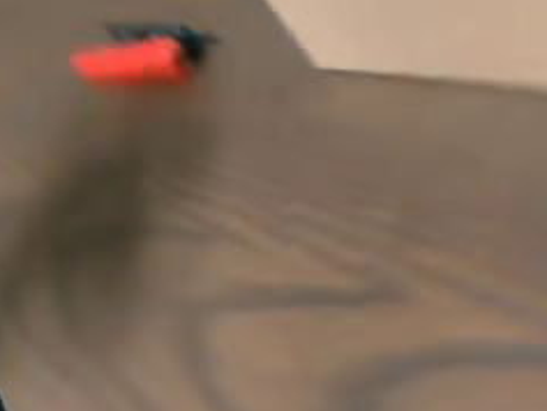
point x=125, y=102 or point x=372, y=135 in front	point x=372, y=135
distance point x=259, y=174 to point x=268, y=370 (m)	0.105
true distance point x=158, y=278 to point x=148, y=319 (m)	0.022
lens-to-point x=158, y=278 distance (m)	0.361
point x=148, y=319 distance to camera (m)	0.349
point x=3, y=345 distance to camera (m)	0.400
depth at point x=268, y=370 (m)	0.293
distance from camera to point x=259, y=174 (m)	0.363
